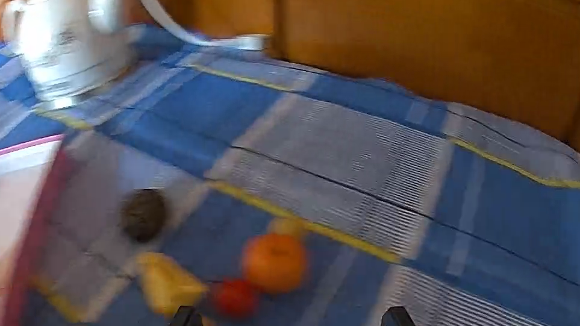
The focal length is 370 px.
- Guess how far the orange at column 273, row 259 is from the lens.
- 22.6cm.
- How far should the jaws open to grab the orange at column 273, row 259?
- 4.2cm.
